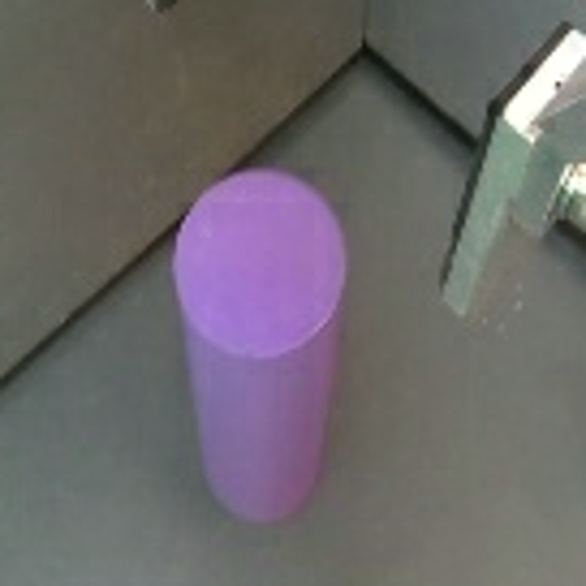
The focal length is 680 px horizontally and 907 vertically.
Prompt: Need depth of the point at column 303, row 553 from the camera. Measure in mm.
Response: 262

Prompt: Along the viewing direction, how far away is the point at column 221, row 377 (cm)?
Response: 19.5

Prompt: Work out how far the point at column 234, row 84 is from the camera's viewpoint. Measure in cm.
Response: 32.8

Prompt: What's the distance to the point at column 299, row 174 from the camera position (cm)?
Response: 34.0

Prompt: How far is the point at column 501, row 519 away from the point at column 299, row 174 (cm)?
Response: 15.3

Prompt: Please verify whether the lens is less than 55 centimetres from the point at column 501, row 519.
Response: yes

